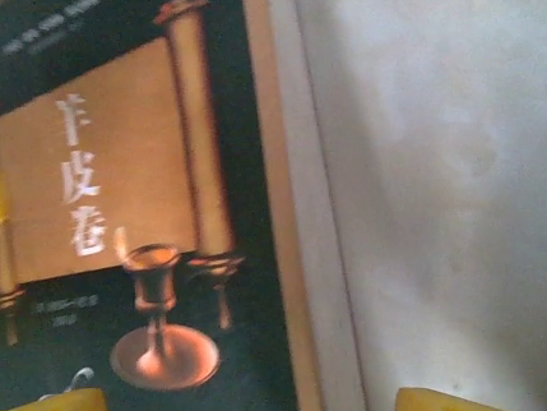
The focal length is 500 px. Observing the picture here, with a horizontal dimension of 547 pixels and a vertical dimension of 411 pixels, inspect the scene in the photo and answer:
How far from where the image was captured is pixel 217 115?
0.128 metres

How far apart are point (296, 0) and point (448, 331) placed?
93 millimetres

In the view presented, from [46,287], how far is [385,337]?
108 millimetres

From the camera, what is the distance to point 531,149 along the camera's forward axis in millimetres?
110

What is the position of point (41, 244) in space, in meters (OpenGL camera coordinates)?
(-0.076, -0.013, -0.160)

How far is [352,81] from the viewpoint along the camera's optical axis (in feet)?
0.424

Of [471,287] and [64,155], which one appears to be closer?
[471,287]

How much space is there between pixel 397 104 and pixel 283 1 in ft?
0.130

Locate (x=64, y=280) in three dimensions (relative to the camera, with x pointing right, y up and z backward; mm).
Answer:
(-66, -24, -155)

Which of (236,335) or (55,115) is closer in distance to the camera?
(236,335)

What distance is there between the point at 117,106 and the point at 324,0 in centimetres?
6.4

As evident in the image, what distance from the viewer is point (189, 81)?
13.2 cm

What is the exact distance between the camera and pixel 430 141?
12.0cm

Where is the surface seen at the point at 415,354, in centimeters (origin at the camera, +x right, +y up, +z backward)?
(3.4, -3.6, -12.0)

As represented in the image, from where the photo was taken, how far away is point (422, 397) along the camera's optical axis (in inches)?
3.32

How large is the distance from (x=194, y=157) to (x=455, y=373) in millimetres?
82

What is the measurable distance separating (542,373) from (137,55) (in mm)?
128

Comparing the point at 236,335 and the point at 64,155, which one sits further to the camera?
the point at 64,155

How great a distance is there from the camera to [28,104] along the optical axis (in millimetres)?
163

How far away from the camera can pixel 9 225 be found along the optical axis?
0.169 m

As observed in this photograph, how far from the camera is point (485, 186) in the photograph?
0.114 metres
